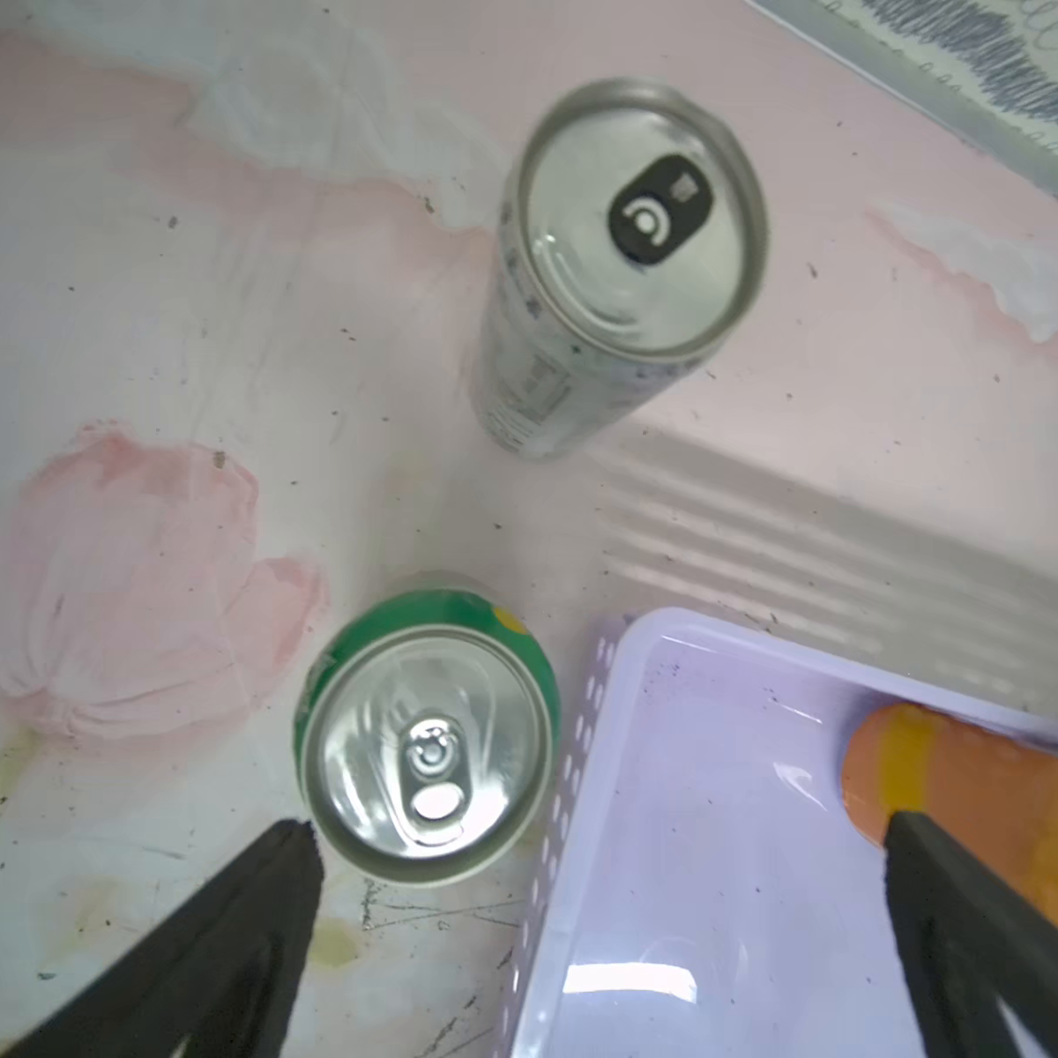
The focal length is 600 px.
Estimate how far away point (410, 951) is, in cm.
23.8
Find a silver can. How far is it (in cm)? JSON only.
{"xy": [631, 211], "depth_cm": 12.0}
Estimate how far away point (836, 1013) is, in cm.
28.1
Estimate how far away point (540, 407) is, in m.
0.166
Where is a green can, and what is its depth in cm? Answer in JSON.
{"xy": [426, 721], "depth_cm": 13.4}
